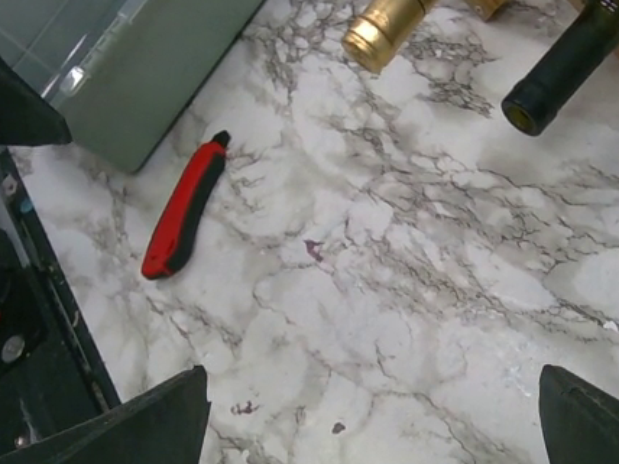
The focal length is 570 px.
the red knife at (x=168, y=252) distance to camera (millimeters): 493
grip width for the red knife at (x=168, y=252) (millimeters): 33
